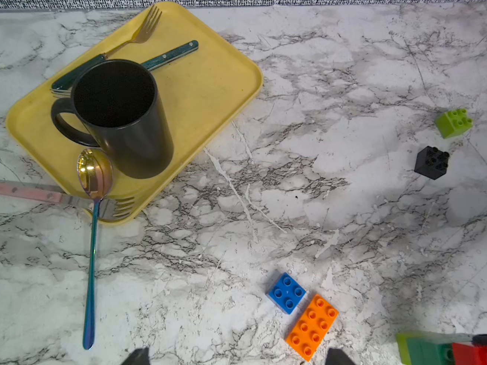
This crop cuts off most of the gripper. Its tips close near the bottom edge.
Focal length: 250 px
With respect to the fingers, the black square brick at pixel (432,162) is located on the right.
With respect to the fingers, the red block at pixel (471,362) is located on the right.
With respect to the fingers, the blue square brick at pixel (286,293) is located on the right.
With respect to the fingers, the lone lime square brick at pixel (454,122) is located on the right.
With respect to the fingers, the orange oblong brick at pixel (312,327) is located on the right.
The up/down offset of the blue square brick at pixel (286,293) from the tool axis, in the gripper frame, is 10.3 cm down.
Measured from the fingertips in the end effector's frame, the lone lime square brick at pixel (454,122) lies 31.3 cm to the right, 4.5 cm up and 31.1 cm forward.
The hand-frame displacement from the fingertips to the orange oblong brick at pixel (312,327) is 8.7 cm to the right, 13.5 cm down and 13.3 cm forward.
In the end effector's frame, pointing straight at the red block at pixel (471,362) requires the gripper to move down.
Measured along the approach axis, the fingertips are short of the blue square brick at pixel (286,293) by 14.8 cm.
